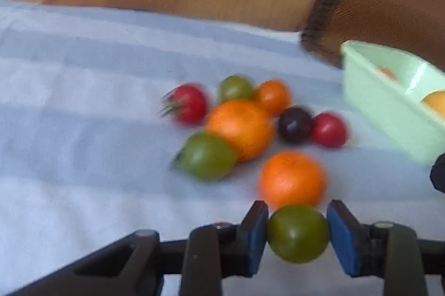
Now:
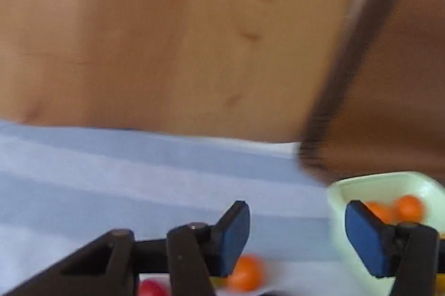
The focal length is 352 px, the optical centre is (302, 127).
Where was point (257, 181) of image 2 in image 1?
[270, 51]
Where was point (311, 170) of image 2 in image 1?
[315, 53]
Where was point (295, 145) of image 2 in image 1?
[299, 32]
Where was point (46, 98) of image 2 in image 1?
out of view
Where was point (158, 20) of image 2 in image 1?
out of view
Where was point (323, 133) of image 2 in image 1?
[326, 21]
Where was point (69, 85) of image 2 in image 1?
out of view
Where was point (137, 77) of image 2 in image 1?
out of view
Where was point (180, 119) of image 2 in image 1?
[196, 0]
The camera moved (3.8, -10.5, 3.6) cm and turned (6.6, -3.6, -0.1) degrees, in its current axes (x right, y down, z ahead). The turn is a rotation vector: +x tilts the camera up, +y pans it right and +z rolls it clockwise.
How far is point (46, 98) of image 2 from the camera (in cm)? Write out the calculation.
Same point in image 1: out of view, so can't triangulate
Estimated depth ≈ 32.0 cm
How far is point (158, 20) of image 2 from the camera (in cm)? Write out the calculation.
Same point in image 1: out of view, so can't triangulate
Estimated depth ≈ 33.2 cm
